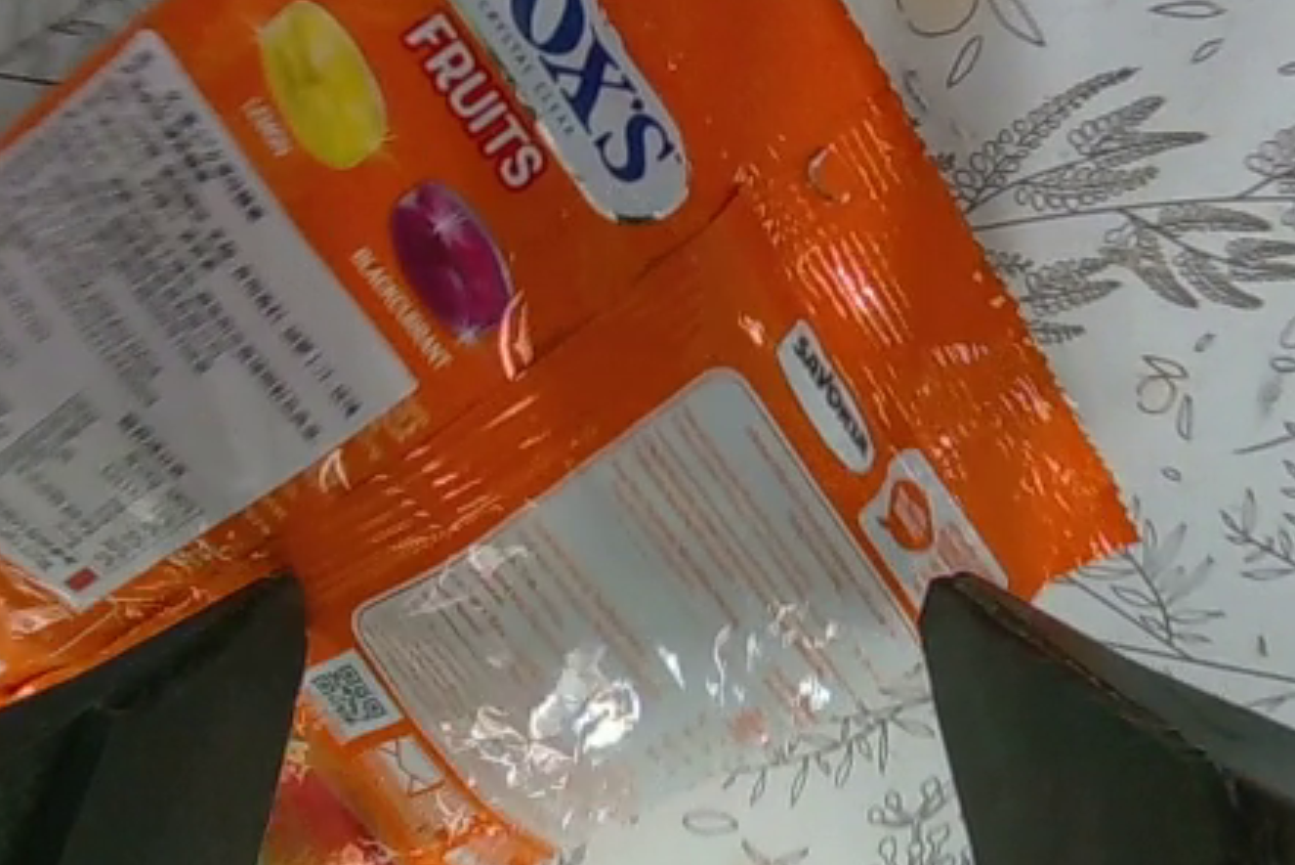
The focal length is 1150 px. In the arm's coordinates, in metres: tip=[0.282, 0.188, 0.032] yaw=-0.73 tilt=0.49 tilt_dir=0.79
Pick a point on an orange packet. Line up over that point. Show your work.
Orange packet: pixel (525, 332)
Spot straight below the gripper: (614, 595)
Offset right in the image ≈ -0.010 m
Offset up in the image ≈ 0.035 m
Image right, in the arm's axes = (cos(yaw), sin(yaw)) = (cos(-0.73), sin(-0.73)) = (0.745, -0.667)
Image up, in the arm's axes = (-sin(yaw), cos(yaw)) = (0.667, 0.745)
Move = offset right × image right + offset up × image up = -0.010 × (0.745, -0.667) + 0.035 × (0.667, 0.745) = (0.016, 0.033) m
Target = tip + move = (0.282, 0.188) + (0.016, 0.033) = (0.298, 0.221) m
Distance to move = √(0.016² + 0.033²) = 0.037 m
Already lined up (within 0.02 m)? 0.037 ≥ 0.02, so no
